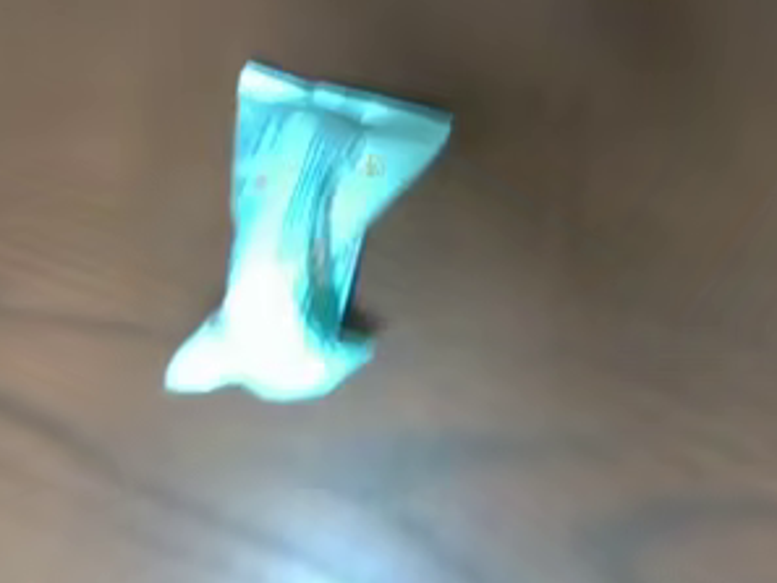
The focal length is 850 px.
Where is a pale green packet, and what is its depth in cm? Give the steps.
Position in the image: (338, 145)
Opposite edges: (270, 399), (347, 90)
Size in the image = sqrt((347 - 270)**2 + (399 - 90)**2) = 318 px
Physical size ~ 12.5 cm
Distance = focal length * physical size / size in the image = 850 * 12.5 / 318 = 33.4 cm
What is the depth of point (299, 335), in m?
0.305
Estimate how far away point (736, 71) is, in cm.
32.4
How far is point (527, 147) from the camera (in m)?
0.337
